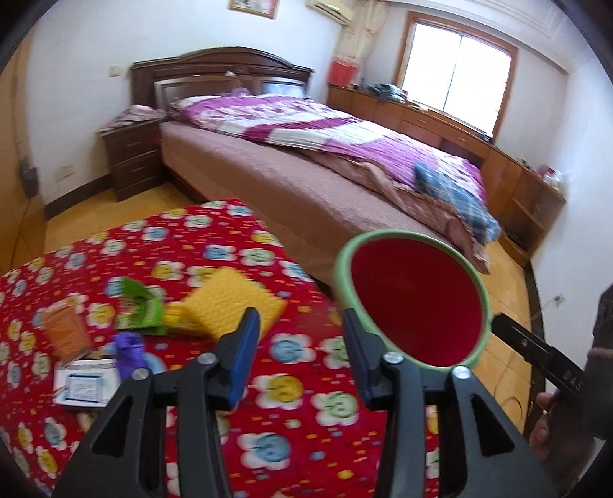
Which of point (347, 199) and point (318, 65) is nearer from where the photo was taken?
point (347, 199)

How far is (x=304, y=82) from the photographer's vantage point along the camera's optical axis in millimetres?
2329

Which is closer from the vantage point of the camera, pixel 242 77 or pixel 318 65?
pixel 242 77

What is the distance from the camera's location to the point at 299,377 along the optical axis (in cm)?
19.3

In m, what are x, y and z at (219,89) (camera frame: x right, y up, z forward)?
(-0.721, 1.409, 1.572)

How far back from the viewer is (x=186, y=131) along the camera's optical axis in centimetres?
113.0

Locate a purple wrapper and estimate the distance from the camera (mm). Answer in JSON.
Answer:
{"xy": [128, 353], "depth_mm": 141}

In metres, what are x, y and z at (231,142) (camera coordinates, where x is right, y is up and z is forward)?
(-0.343, 0.532, 1.004)

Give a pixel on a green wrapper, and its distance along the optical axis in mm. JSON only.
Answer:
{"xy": [136, 305], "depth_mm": 212}

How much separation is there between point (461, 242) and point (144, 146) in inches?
71.37

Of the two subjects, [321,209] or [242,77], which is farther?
[242,77]

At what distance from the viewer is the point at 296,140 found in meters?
0.934

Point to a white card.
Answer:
(86, 385)

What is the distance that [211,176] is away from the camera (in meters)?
1.018

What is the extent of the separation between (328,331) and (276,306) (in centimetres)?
6.0

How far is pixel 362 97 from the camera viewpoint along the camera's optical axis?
256.3cm

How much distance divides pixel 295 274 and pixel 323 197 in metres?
0.476

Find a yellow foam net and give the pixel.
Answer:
(230, 303)

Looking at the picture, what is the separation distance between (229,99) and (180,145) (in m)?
0.645

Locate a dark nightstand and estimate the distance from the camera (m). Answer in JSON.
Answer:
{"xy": [132, 161], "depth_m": 1.198}

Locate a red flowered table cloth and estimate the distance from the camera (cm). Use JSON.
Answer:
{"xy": [184, 264], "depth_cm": 27.3}

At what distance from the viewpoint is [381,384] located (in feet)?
0.225

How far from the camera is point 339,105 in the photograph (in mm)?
2806
